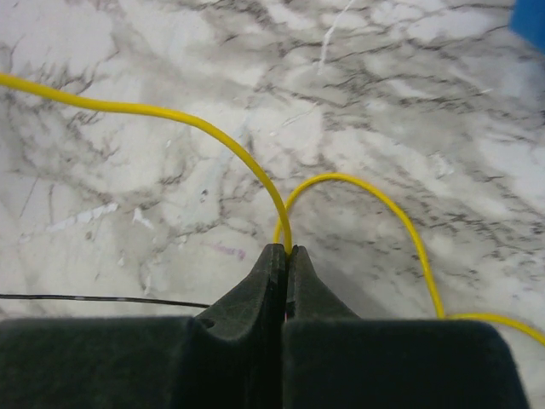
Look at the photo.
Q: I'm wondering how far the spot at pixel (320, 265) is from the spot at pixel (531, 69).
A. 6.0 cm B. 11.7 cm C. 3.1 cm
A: B.
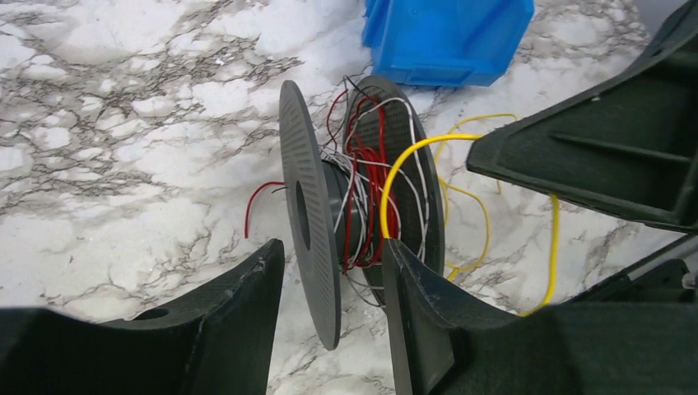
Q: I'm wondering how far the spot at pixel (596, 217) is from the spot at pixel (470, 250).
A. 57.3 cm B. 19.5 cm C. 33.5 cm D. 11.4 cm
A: B.
